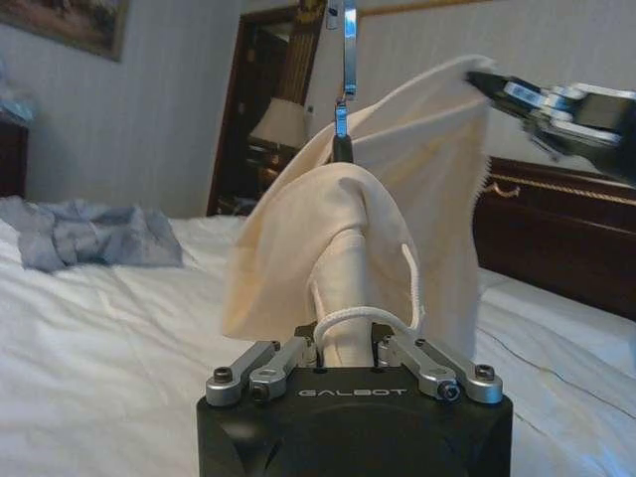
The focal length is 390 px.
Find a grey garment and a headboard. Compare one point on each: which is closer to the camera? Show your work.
Grey garment: pixel (90, 234), depth ≈ 99.4 cm
Headboard: pixel (556, 239), depth ≈ 169.3 cm
Compare the depths: 99.4 < 169.3
Answer: grey garment
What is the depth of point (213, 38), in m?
3.475
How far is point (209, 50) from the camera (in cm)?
348.2
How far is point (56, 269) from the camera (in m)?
0.912
